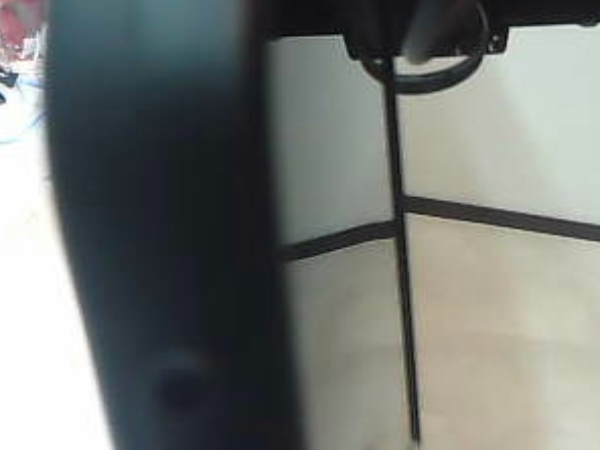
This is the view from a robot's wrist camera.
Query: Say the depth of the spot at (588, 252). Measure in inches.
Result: roughly 99 in
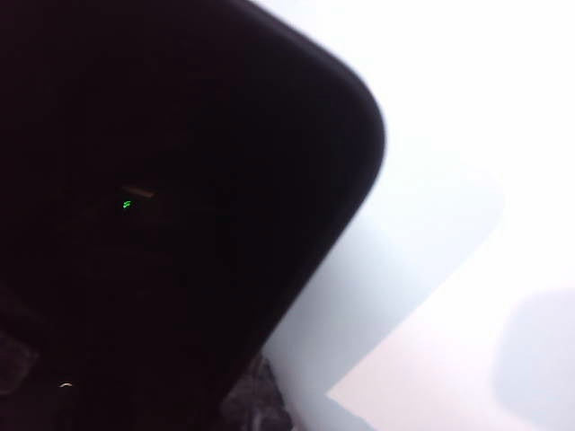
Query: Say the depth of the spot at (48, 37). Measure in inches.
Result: roughly 4 in
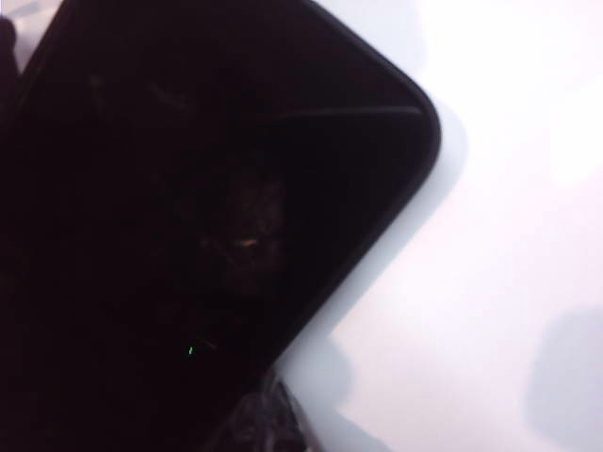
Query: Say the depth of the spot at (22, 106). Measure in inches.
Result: roughly 4 in
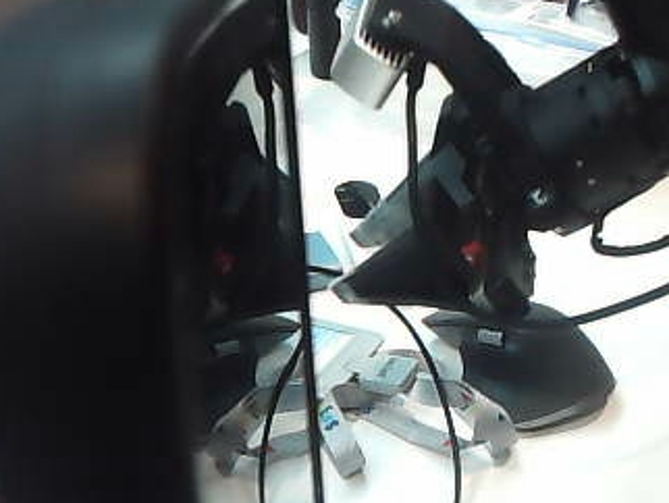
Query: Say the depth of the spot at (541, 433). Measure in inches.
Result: roughly 21 in
